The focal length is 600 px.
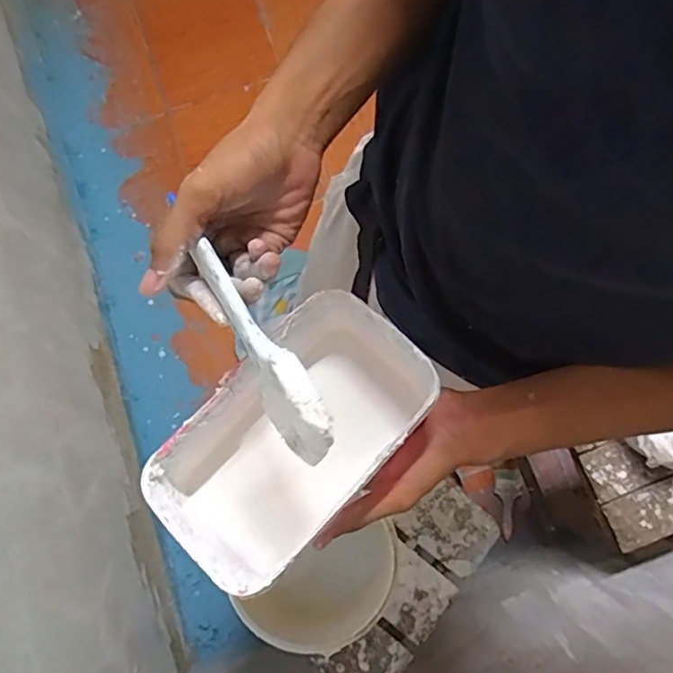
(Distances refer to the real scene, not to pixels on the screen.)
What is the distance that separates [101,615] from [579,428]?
3.134 feet

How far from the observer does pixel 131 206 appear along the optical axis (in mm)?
1654

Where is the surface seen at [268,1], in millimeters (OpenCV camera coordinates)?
(-197, -972, 1736)

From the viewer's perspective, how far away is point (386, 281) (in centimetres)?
57.9

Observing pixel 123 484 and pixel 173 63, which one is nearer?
pixel 123 484

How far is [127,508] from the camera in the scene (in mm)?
1295

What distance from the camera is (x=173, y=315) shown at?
1.608 m

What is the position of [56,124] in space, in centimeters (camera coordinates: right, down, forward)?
(-76.3, -57.8, 163.9)

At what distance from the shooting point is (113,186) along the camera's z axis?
5.412 ft

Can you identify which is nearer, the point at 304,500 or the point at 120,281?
the point at 304,500

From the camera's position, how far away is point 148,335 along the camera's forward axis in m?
1.578

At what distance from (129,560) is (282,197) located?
1.086 meters

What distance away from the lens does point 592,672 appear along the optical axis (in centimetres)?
78.3

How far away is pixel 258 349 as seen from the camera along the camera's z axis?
333 millimetres

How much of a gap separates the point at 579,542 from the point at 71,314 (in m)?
1.243

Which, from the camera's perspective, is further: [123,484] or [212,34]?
[212,34]

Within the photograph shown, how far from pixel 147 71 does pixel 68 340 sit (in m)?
0.863

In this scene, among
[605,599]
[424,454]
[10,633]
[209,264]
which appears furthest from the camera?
[605,599]

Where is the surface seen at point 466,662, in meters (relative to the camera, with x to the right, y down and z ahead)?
(0.210, 0.528, 0.960)

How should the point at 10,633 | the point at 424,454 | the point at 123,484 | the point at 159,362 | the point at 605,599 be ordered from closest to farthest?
1. the point at 424,454
2. the point at 10,633
3. the point at 605,599
4. the point at 123,484
5. the point at 159,362

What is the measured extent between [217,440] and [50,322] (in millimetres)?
977

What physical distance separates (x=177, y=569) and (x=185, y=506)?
45.22 inches

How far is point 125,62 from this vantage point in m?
1.720
